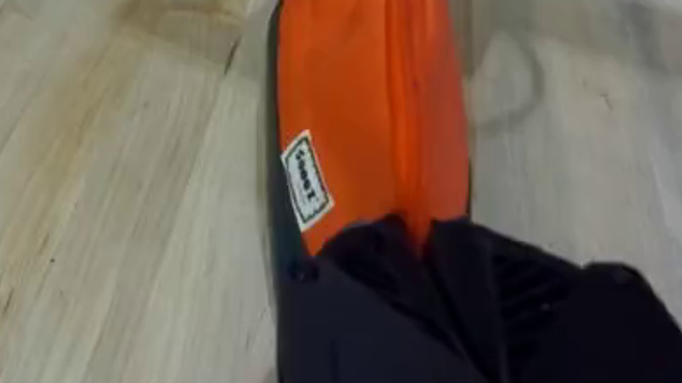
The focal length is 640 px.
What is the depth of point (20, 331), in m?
0.251
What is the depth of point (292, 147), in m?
0.261
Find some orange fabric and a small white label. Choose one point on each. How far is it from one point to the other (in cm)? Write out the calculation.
Orange fabric: pixel (368, 56), depth ≈ 24.0 cm
Small white label: pixel (313, 201), depth ≈ 24.3 cm
Difference across the image ≈ 5.8 cm
Depth difference = 24.3 − 24.0 = 0.3 cm
Total distance = √(difference across the image² + depth difference²) = √(5.8² + 0.3²) = 5.8 cm
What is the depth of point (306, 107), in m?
0.257
